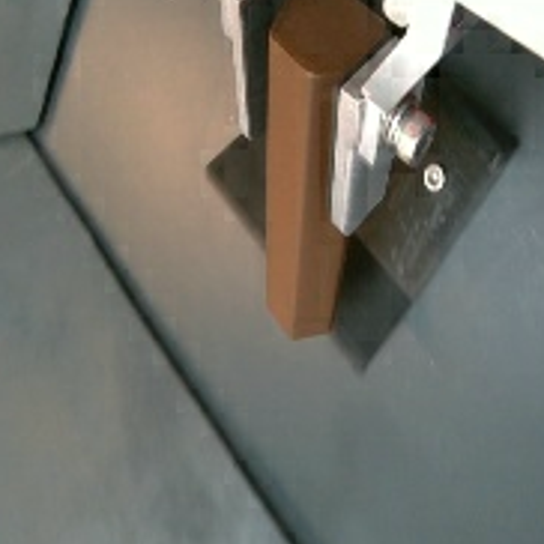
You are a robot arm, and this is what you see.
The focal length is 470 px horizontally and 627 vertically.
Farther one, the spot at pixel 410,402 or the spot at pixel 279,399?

the spot at pixel 279,399

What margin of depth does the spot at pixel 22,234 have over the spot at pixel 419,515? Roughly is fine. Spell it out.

one hundred four millimetres

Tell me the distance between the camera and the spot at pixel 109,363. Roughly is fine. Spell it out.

three hundred forty millimetres

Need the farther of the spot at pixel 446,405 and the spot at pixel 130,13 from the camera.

the spot at pixel 130,13

